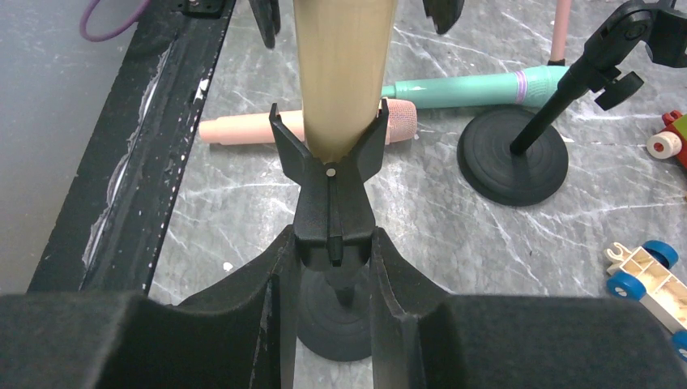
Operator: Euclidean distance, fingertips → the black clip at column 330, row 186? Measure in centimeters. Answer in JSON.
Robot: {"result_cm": 2.5}
